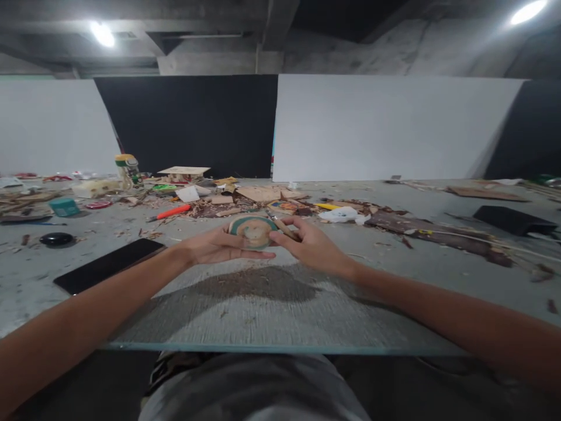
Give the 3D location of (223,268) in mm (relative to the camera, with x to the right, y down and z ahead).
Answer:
(-103, 139, 323)

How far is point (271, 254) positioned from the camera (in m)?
0.276

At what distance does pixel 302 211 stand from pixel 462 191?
0.803m

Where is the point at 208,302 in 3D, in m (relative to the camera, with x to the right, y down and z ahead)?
(-0.102, 0.174, 0.251)

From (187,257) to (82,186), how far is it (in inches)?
30.45

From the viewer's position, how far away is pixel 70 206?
0.458 meters

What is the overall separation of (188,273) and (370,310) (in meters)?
0.282

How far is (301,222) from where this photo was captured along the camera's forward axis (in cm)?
30.0

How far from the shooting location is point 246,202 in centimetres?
64.6

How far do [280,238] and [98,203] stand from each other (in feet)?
2.326

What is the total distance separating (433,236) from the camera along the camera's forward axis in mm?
510

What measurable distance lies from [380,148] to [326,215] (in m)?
0.789

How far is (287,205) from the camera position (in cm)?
60.8

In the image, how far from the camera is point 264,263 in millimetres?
349

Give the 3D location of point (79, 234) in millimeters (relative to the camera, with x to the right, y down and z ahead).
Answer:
(-499, 79, 375)

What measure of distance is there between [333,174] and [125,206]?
1002 mm

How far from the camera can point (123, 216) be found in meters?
0.485

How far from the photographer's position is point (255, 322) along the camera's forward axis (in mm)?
236
